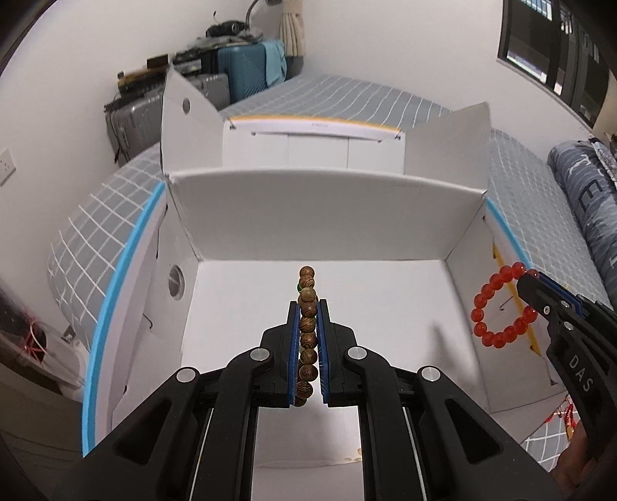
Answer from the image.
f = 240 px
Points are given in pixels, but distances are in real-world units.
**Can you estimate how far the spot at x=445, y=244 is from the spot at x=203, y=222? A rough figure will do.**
roughly 29 centimeters

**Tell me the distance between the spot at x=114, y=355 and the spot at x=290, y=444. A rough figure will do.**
roughly 15 centimeters

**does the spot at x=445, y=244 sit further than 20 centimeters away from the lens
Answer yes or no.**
yes

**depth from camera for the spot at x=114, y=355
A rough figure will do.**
roughly 10 centimeters

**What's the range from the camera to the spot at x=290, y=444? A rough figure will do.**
roughly 15 centimeters

